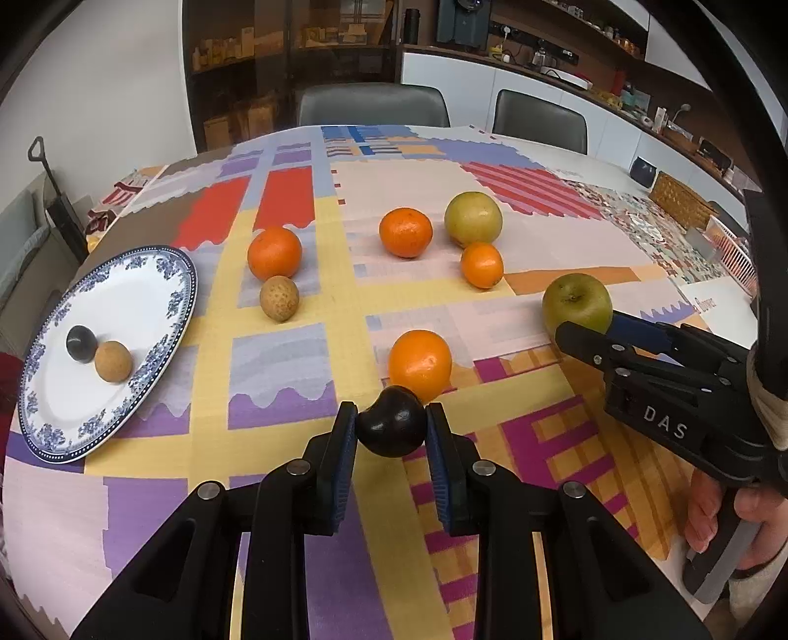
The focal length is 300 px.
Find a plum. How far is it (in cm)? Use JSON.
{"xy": [392, 429], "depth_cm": 10.6}
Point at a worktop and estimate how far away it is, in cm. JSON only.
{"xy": [276, 374], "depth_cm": 16.0}
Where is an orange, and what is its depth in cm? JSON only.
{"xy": [420, 365], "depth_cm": 14.0}
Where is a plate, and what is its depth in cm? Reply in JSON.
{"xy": [163, 315], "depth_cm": 17.2}
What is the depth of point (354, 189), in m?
0.31
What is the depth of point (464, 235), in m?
0.22
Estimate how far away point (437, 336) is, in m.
0.15
